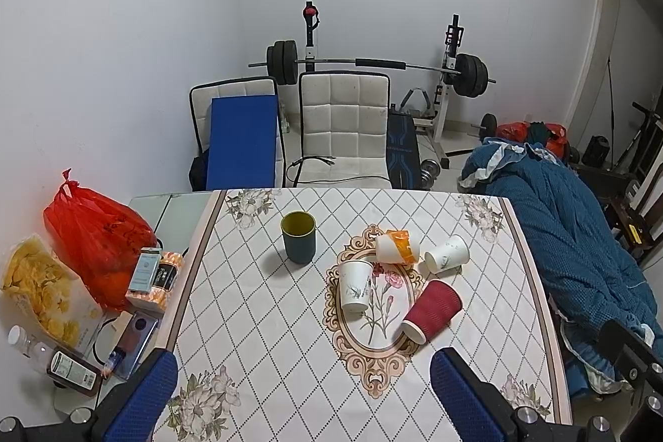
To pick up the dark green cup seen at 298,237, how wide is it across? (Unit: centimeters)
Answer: Maybe 6.5 cm.
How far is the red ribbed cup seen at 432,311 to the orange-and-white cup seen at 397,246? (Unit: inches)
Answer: It's about 6.2 in.
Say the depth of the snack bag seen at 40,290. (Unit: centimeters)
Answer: The snack bag seen at 40,290 sits about 42.7 cm away.
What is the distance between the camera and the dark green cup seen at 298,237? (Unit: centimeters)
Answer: Roughly 59.7 cm from the viewpoint.
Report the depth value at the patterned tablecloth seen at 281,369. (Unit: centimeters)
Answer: 53.8 cm from the camera.
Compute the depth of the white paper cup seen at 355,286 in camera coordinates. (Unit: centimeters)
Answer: Looks like 56.9 cm.
